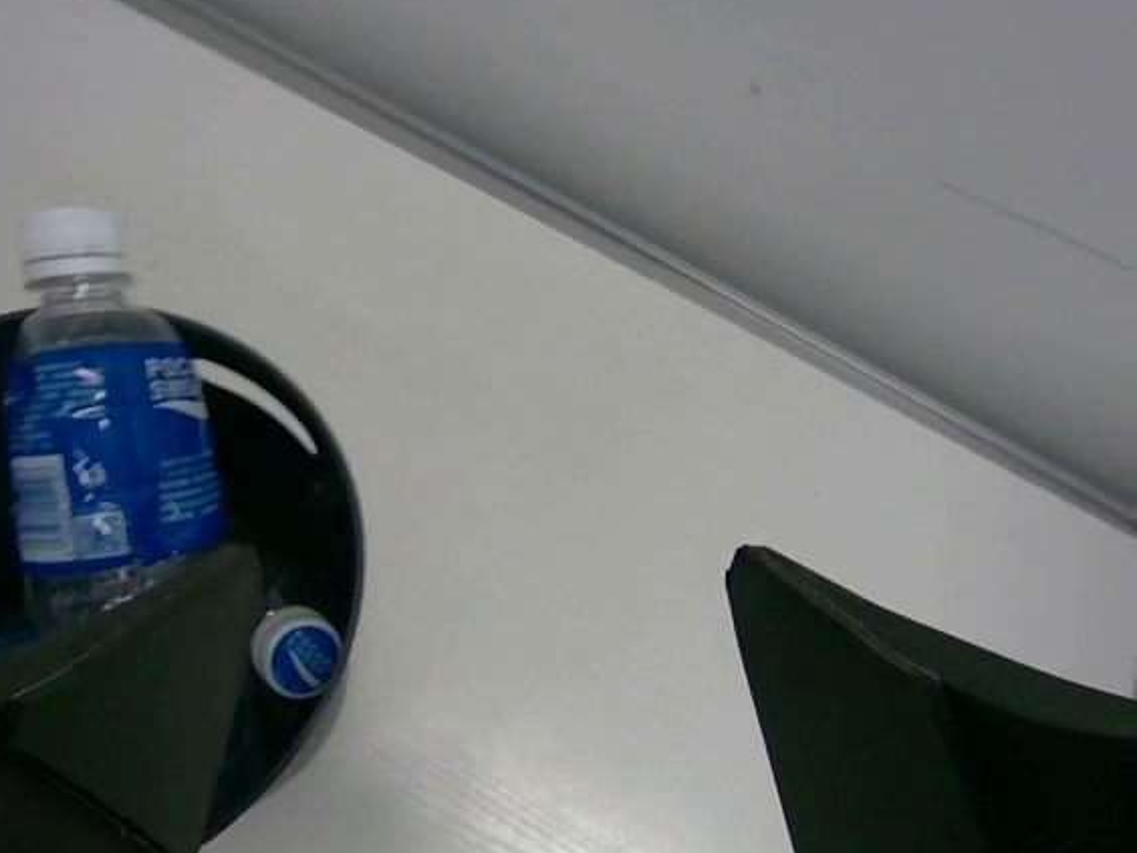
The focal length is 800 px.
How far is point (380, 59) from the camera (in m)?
0.65
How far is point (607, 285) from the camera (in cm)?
61.5
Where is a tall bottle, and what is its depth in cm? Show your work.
Pixel: (99, 438)
Opposite edges: (69, 208), (130, 582)
Size in pixels = √((130 - 69)² + (582 - 208)²) = 379 px
Actual size ≈ 12.0 cm
Depth = focal length · actual size / size in pixels = 800 · 12.0 / 379 = 25.3 cm
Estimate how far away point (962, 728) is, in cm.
7.5
